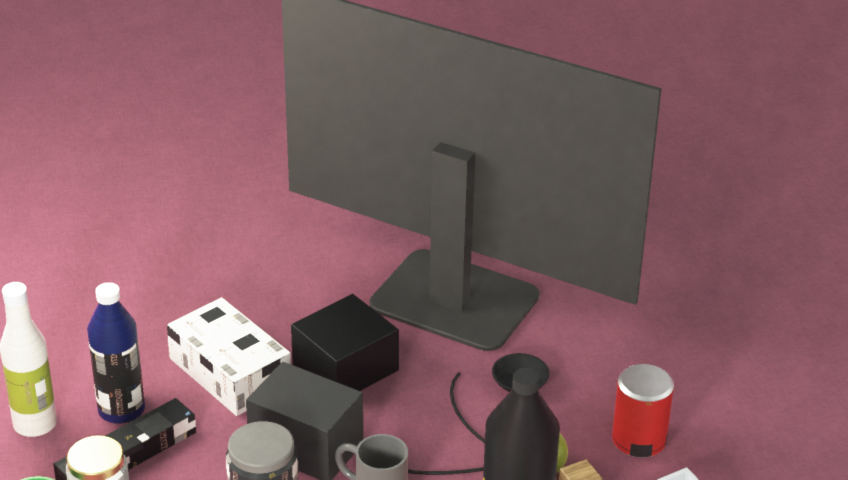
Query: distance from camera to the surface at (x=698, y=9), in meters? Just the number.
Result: 3.37
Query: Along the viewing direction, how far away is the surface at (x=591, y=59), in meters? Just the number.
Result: 3.22
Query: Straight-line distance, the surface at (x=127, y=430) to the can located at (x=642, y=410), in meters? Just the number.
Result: 0.69
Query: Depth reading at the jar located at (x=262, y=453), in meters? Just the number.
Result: 2.18
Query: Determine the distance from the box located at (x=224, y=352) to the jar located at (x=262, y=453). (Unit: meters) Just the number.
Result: 0.29
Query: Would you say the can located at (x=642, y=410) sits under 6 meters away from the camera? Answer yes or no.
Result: Yes.
